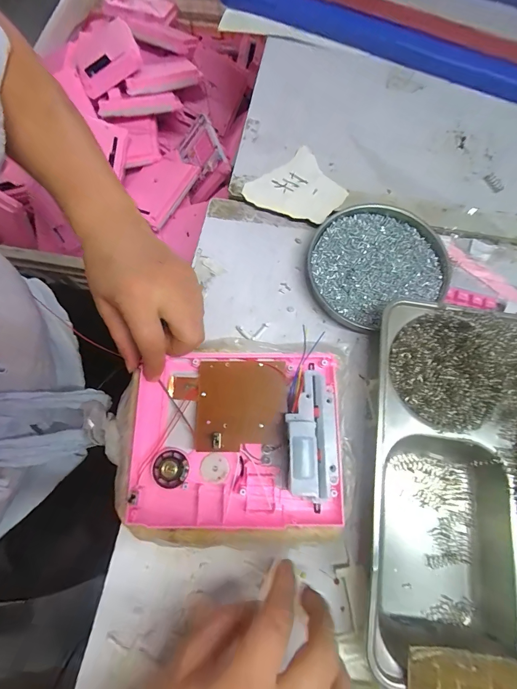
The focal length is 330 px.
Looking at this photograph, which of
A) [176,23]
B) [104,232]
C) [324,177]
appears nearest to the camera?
[104,232]

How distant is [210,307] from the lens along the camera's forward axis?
13.49 inches

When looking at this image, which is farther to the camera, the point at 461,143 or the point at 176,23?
the point at 176,23

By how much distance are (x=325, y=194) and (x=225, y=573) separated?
15.02 inches

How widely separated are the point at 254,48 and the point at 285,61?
394 millimetres

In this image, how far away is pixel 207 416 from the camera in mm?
272

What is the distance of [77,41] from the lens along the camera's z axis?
76.8cm

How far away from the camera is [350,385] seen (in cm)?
31.8

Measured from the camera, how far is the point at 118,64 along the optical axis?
0.685 metres

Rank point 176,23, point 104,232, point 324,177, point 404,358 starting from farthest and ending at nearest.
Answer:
point 176,23, point 324,177, point 404,358, point 104,232

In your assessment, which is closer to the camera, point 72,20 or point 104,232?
point 104,232

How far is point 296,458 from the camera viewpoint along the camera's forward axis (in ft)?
0.777

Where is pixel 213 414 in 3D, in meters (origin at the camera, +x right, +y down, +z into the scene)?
(-0.037, 0.057, 0.272)

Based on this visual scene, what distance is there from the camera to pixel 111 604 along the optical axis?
268 mm

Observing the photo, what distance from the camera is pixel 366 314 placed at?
331 millimetres

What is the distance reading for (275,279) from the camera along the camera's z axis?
13.82 inches

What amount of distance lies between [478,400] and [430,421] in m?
0.043

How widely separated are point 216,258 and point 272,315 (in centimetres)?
8.7

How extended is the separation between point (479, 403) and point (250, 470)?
0.639ft

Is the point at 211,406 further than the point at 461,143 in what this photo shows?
No

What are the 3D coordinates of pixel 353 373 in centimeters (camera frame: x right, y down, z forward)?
(9.1, 2.8, 32.0)

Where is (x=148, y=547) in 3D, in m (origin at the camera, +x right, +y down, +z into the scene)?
(-0.092, 0.171, 0.280)

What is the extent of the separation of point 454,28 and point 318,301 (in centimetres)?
41.3
